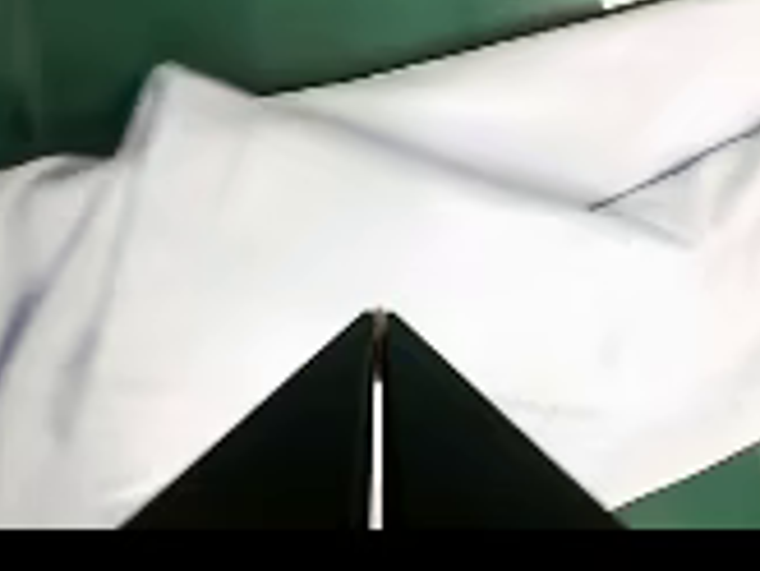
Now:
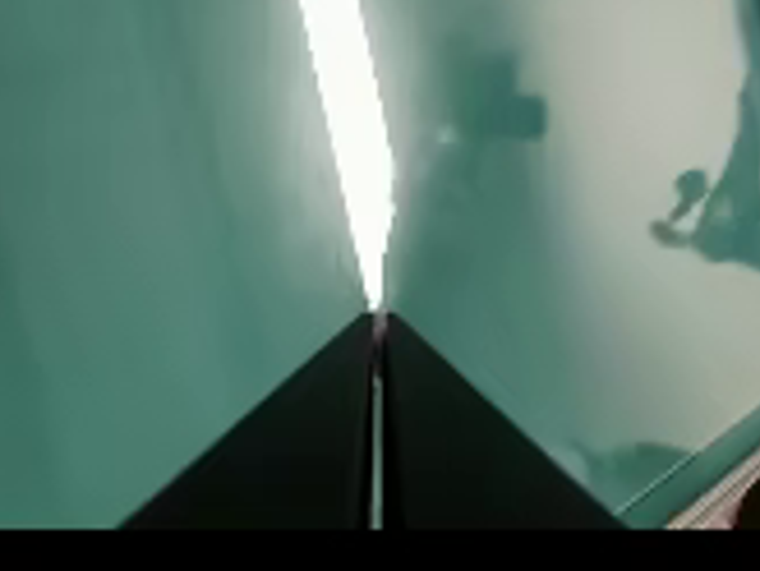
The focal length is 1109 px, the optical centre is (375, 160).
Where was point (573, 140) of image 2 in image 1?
out of view
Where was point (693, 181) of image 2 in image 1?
out of view
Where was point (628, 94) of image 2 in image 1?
out of view
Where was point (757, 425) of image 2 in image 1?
out of view
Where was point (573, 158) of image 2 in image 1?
out of view
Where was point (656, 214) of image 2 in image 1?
out of view
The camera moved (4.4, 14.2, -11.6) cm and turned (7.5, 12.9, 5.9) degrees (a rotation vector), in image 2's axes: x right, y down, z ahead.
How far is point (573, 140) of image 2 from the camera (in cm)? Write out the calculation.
In image 1: out of view, so can't triangulate
Estimated depth ≈ 66.2 cm
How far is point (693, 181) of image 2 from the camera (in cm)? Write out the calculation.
In image 1: out of view, so can't triangulate
Estimated depth ≈ 74.3 cm
